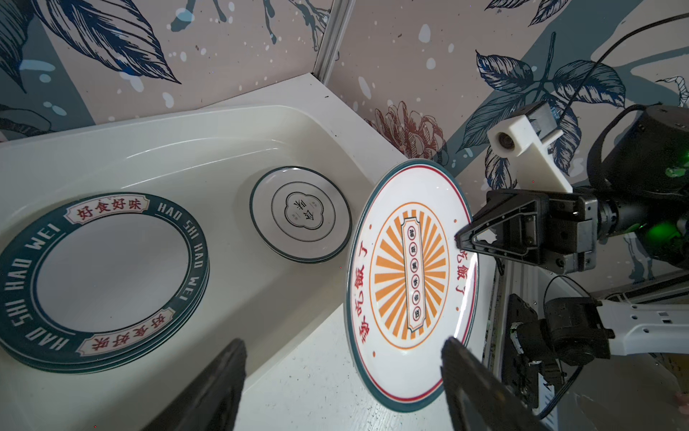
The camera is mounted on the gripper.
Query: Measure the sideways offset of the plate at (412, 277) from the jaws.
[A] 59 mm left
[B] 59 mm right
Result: B
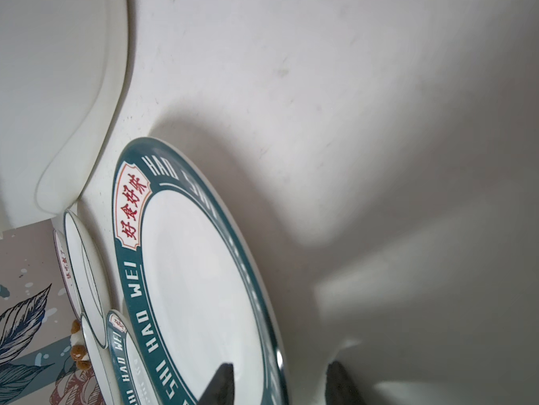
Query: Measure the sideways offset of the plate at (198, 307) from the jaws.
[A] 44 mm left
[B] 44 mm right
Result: A
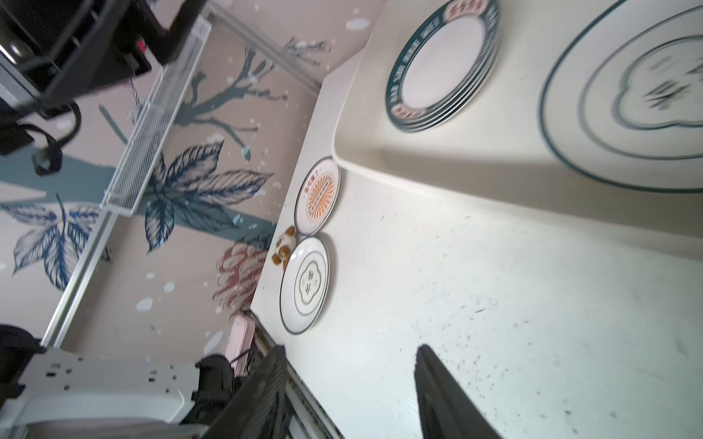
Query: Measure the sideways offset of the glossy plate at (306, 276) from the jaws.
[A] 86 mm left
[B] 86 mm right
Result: A
